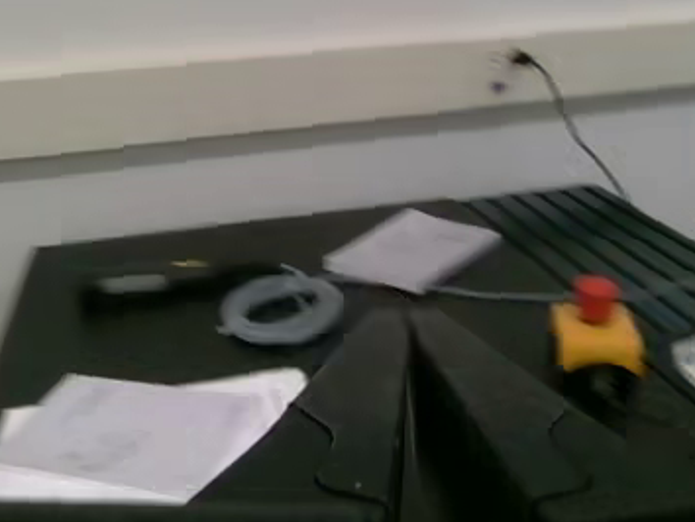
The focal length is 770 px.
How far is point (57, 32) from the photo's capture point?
104.1 cm

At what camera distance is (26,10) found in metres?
1.02

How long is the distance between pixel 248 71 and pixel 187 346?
1.546 feet

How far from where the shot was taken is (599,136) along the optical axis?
4.626ft

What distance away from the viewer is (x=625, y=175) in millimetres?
1460

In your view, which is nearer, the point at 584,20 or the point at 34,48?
the point at 34,48

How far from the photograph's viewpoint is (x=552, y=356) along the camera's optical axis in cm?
81.0

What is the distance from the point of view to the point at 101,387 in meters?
0.77

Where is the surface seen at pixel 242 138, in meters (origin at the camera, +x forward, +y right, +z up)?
(1.187, -0.164, 0.192)

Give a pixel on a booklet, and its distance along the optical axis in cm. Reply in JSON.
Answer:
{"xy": [415, 252], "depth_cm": 104.3}

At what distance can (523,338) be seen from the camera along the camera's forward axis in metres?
0.84

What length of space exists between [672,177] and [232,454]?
115.4 cm

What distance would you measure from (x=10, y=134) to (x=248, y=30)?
0.37 metres

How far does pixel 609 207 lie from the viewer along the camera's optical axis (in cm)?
124.9

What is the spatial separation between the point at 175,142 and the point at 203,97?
8.9 centimetres

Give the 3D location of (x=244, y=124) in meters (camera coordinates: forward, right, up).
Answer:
(1.157, -0.157, 0.208)

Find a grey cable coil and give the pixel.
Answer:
(279, 307)

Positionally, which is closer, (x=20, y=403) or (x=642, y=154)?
(x=20, y=403)

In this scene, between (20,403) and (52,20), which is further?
(52,20)
